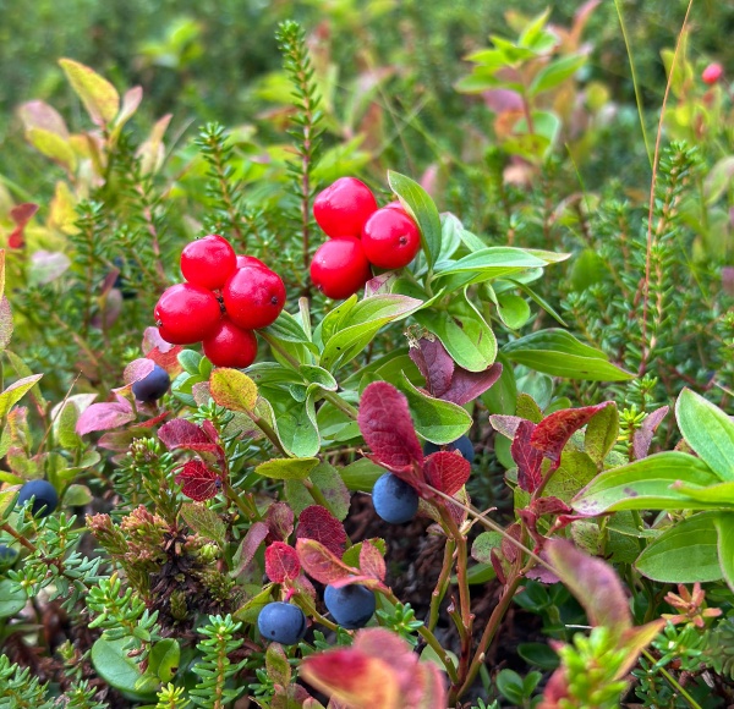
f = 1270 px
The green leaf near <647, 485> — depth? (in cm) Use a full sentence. In camera coordinates, the green leaf near <647, 485> has a depth of 17.5 cm.
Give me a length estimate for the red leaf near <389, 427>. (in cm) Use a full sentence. The longest side of the red leaf near <389, 427> is approximately 1.3 cm.
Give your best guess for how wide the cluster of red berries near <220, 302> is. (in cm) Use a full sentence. The span of the cluster of red berries near <220, 302> from edge to edge is 1.8 cm.
